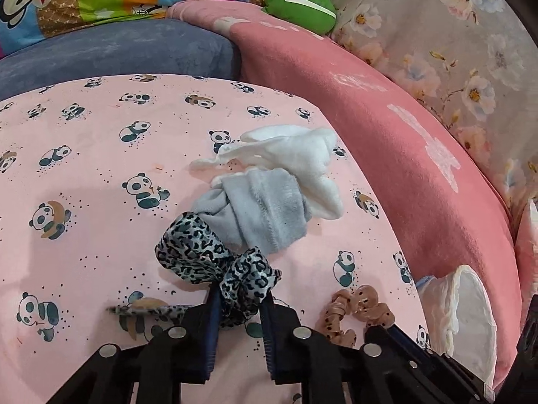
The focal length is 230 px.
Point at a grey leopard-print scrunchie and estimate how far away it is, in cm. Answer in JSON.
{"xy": [189, 249], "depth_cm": 10.8}
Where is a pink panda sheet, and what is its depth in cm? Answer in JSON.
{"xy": [47, 237], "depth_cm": 11.5}
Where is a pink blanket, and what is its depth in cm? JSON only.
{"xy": [279, 51], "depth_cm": 38.5}
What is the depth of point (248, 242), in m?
0.122
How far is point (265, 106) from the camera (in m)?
0.263
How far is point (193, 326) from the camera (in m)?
0.083
